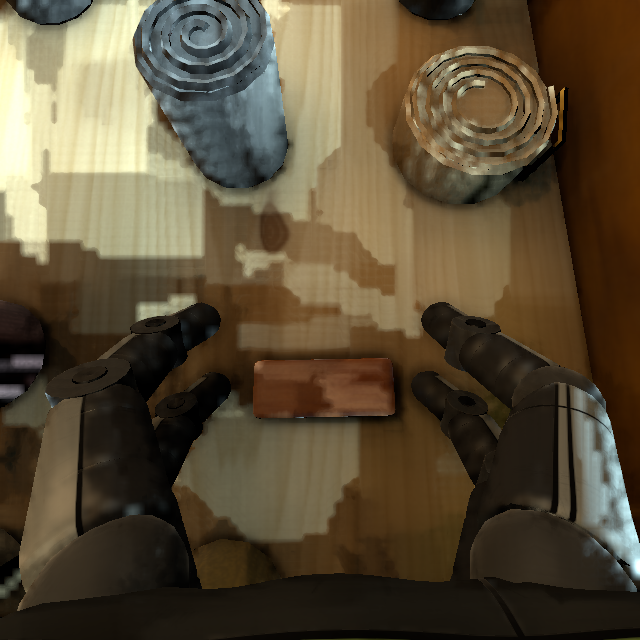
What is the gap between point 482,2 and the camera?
0.20 m

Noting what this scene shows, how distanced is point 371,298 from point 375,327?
17mm

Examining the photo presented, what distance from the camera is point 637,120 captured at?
13.1 cm

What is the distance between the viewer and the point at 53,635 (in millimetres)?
26

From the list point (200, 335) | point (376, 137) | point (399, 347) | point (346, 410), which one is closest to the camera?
point (200, 335)

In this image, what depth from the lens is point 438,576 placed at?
138mm

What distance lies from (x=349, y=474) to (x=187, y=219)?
17.0 cm

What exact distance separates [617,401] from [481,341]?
4.54 inches

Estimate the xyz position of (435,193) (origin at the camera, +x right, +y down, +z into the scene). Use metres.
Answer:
(0.068, -0.074, 0.164)

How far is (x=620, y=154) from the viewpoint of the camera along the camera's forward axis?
0.14m

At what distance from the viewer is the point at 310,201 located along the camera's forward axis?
170mm

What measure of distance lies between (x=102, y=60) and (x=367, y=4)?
0.601ft

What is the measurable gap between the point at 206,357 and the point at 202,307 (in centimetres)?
4.5

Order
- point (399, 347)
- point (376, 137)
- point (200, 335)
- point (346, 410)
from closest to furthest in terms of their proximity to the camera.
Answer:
1. point (200, 335)
2. point (346, 410)
3. point (399, 347)
4. point (376, 137)

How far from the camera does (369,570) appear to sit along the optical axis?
0.453 ft

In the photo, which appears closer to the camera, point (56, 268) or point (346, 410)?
point (346, 410)

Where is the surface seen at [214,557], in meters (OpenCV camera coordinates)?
(-0.047, 0.106, 0.125)

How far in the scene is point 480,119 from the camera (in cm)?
14.6

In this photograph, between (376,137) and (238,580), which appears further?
(376,137)

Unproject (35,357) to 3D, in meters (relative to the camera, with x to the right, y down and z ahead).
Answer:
(-0.149, 0.020, 0.147)

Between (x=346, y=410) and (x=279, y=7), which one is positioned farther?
(x=279, y=7)

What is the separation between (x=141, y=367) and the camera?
81 millimetres
